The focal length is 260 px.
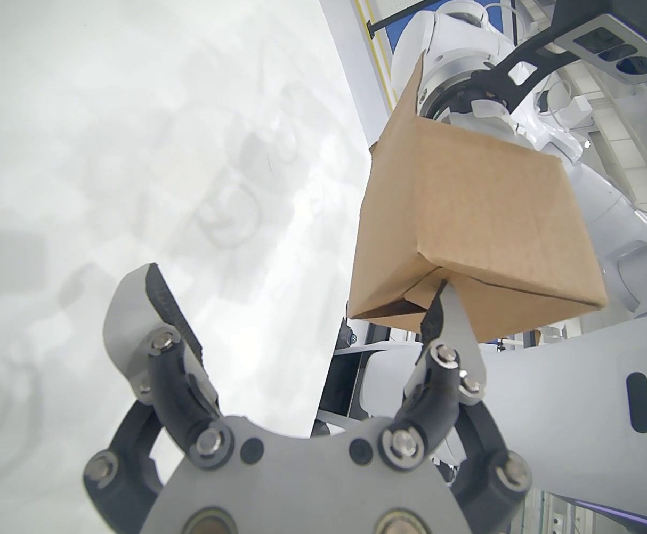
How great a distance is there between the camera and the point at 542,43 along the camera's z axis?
14.6 cm

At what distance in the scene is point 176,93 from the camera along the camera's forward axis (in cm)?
21.0

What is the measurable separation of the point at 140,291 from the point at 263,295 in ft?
0.70

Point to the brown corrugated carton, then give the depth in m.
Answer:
(464, 214), 0.100 m

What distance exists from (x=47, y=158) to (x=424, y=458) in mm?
232

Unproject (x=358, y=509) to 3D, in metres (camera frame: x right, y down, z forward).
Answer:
(0.007, 0.047, 0.047)

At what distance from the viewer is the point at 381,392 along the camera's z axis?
1.823 ft

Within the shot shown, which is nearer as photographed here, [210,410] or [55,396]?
[210,410]

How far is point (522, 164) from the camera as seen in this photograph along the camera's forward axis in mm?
115

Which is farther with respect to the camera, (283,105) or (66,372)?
(283,105)

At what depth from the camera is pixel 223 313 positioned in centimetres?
24.8

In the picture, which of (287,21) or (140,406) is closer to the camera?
(140,406)

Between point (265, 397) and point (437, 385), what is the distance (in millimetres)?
273

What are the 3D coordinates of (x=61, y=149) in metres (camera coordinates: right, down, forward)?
(-0.163, -0.074, 0.141)

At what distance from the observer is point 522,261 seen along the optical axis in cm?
9.4

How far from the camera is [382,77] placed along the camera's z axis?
2.61 meters

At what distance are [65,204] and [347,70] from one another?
229.1cm

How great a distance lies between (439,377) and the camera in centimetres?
7.7
